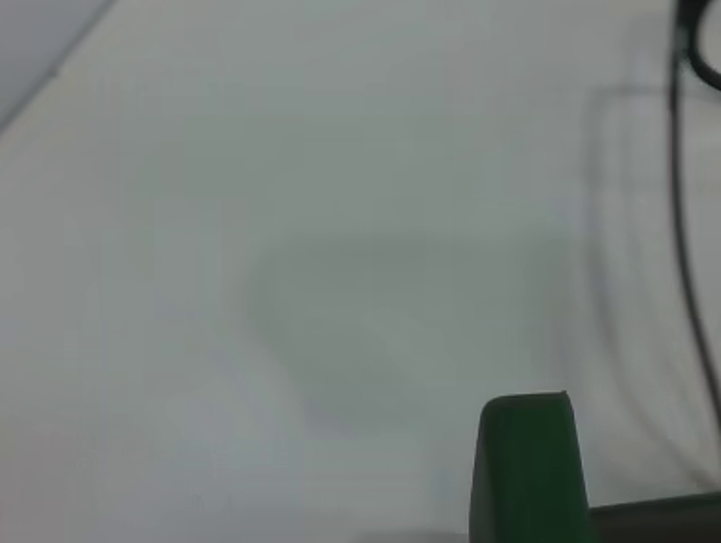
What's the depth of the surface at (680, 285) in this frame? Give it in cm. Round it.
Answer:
approx. 31 cm
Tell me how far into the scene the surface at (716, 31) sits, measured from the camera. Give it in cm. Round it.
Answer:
approx. 36 cm
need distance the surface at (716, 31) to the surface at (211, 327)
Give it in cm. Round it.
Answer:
approx. 18 cm
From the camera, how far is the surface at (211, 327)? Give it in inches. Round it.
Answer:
approx. 12 in
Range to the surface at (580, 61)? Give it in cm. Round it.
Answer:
approx. 36 cm
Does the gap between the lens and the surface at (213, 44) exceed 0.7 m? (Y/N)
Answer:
N
